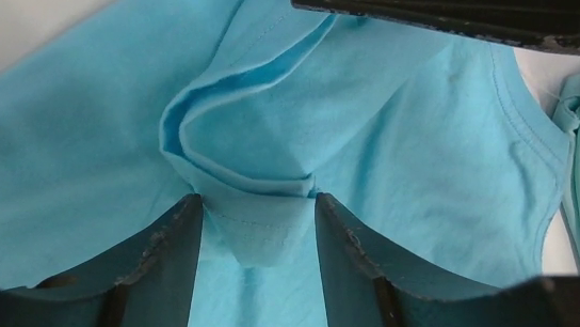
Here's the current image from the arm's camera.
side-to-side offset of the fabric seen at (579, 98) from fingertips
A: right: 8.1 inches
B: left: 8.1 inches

A

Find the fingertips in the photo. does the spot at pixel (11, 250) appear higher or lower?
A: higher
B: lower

B

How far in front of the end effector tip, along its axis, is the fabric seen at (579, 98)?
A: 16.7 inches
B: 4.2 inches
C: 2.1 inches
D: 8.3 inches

B

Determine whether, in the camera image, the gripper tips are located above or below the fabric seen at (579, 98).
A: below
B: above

A

